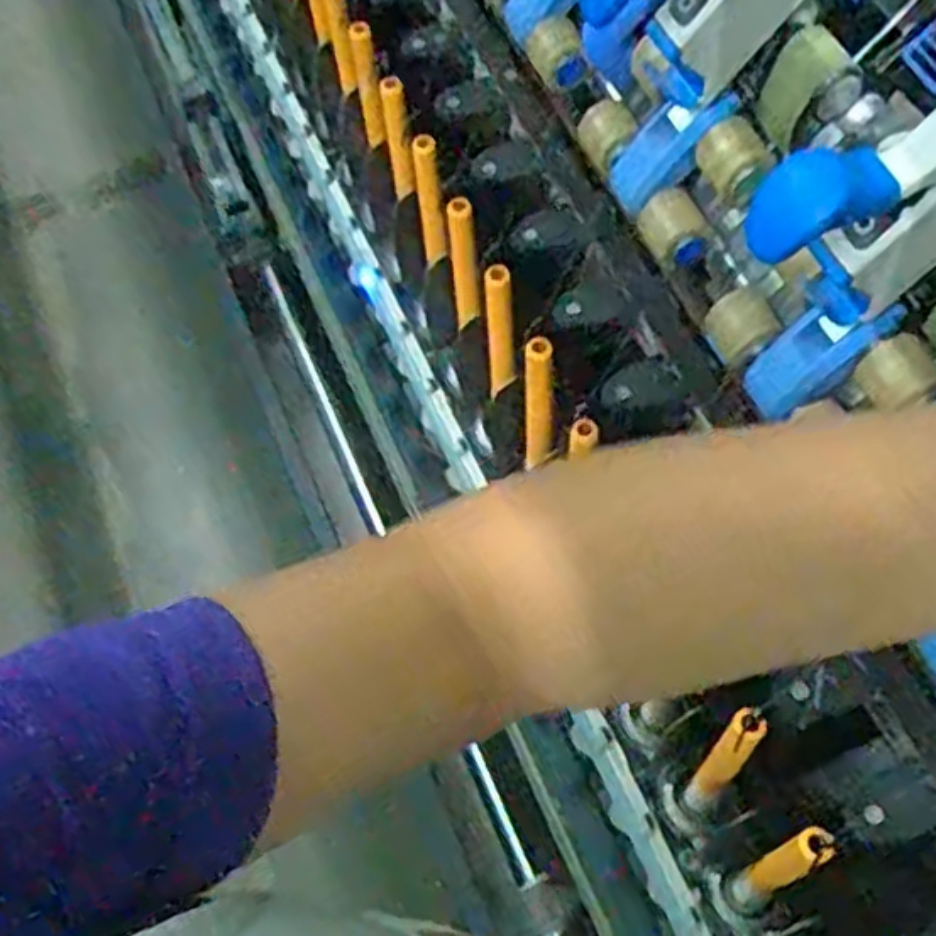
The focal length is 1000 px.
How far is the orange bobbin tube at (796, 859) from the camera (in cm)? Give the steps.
Opposite edges: (749, 888), (832, 835)
Physical size: about 5.7 cm
Size in the image = sqrt((832 - 749)^2 + (888 - 835)^2) = 98 px
Distance = focal length * physical size / size in the image = 1000 * 5.7 / 98 = 58.2 cm
